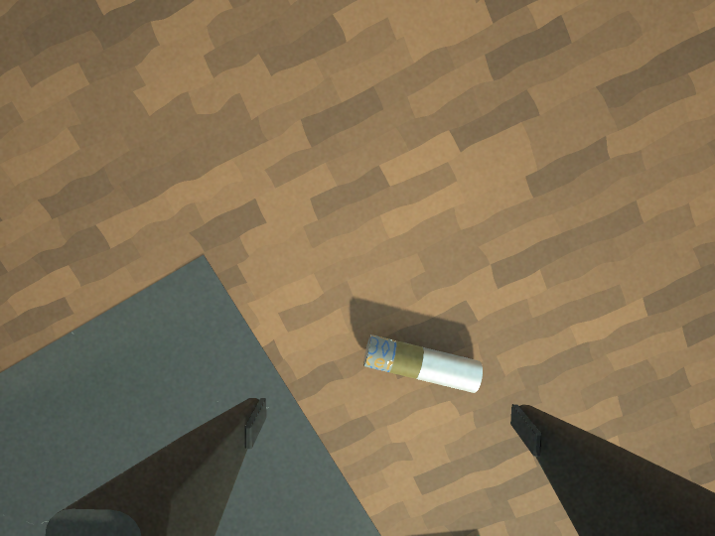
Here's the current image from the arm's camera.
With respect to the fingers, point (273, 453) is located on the left.
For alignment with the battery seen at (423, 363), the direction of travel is right.
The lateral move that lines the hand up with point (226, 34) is 79 mm to the left.
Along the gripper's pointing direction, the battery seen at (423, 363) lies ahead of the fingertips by 97 mm.
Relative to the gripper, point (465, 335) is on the right.
